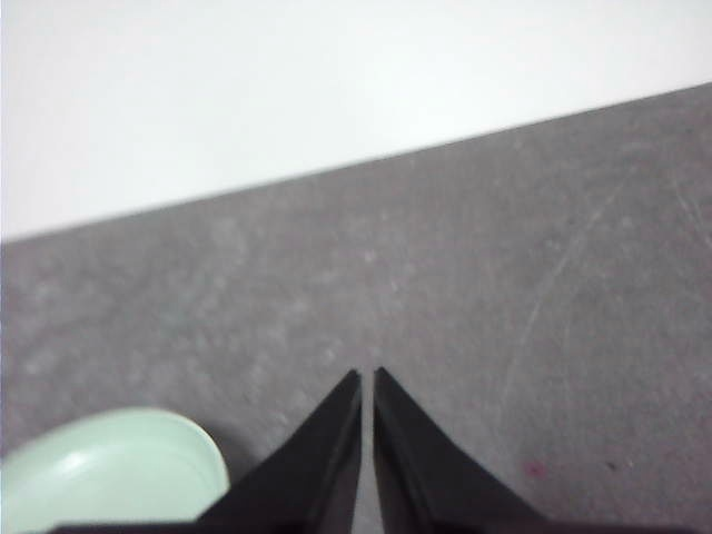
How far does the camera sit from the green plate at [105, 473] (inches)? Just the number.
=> 12.6
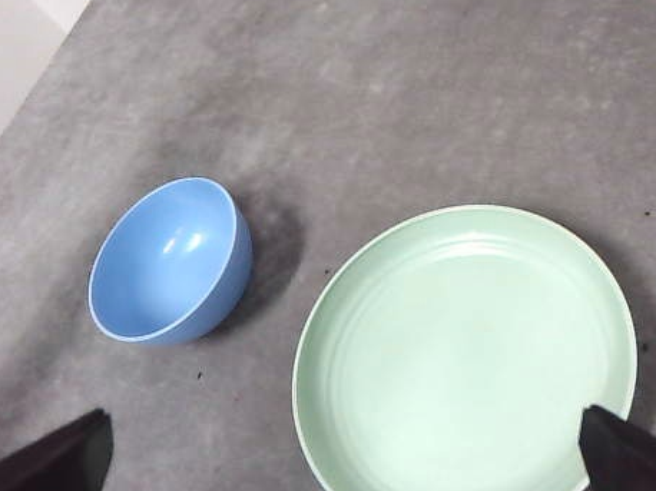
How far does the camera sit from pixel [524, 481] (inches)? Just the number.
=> 12.8
